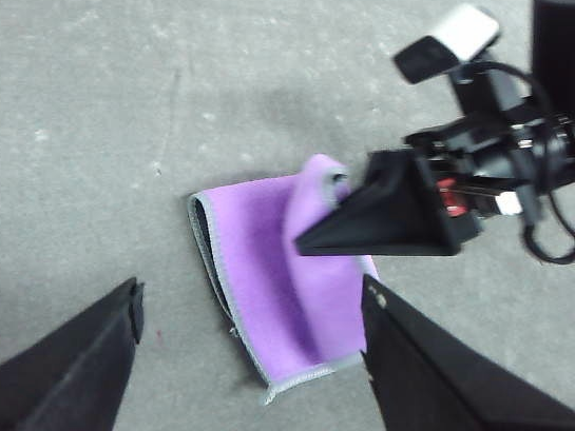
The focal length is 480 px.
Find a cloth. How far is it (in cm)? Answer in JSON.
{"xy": [292, 305], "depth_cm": 31.8}
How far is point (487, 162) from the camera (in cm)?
26.4
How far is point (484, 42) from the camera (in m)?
0.262
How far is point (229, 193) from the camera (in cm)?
32.5
